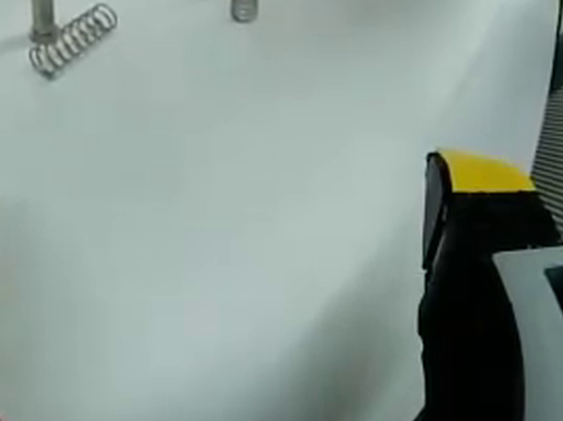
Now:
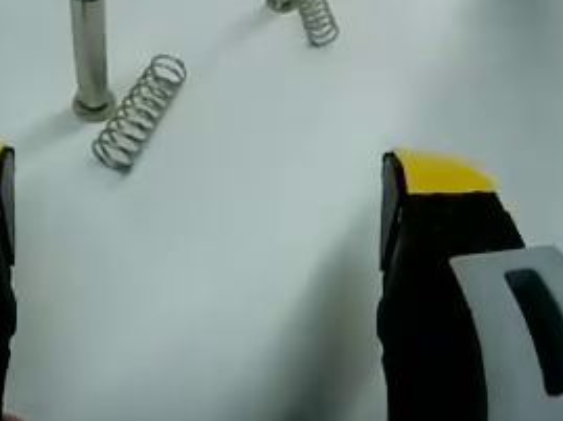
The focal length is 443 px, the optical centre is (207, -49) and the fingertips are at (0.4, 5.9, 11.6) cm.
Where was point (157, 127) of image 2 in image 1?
[83, 54]
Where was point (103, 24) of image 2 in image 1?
out of view
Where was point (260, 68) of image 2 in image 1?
[188, 31]
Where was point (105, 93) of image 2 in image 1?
[52, 23]
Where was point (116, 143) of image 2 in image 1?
[47, 55]
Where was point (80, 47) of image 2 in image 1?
out of view
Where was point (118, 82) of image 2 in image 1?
[66, 22]
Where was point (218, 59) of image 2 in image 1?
[152, 19]
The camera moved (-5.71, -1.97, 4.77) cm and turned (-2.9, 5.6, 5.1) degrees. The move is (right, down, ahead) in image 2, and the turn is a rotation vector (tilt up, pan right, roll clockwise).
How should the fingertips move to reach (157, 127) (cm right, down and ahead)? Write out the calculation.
In image 1: (83, 54)
Lens distortion: small
With the camera's turn undone = (83, 54) rotated by (2.9, -5.6, -5.1) degrees = (46, 46)
Disparity in x = 46 - 157 = -111 px
Pixels from centre = 46 - 207 = -161 px
Depth = (focal length * move right - pixels from centre * move ahead) / disparity = (443 * (-5.71) - (-161) * 4.77) / (-111) = (-2529.53 - (-767.97)) / (-111) = -1761.56 / (-111) = 15.9 cm
Right of the camera ~ -1.9 cm
Down from the camera ~ 6.7 cm
From the fingertips = (right, down, depth) - fingertips = (-1.9, 6.7, 15.9) - (0.4, 5.9, 11.6) = (-2.3, 0.8, 4.3) cm
Is that point where the fingertips would close? no
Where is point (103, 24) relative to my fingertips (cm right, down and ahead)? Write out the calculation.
In image 1: out of view, so can't triangulate
Depth by eye ~ 14.2 cm
Right of the camera = (x - centre x) * depth / focal length = (103 - 207) * 14.2 / 443 = -3.3 cm
Down from the camera = (y - centre y) * depth / focal length = (24 - (-49)) * 14.2 / 443 = 2.3 cm
From the fingertips = (right, down, depth) - fingertips = (-3.3, 2.3, 14.2) - (0.4, 5.9, 11.6) = (-3.7, -3.6, 2.6) cm
Is that point where the fingertips would close? no
